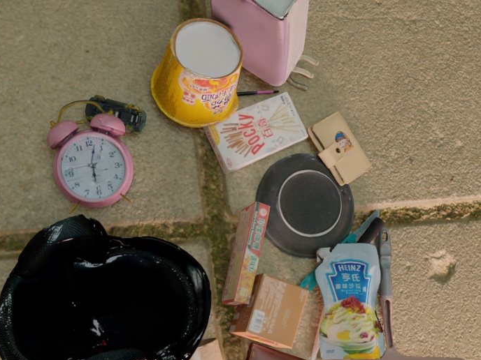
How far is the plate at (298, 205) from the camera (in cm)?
106.3
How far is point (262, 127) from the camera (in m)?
1.035
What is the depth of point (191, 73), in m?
0.919
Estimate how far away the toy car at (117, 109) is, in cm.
97.7
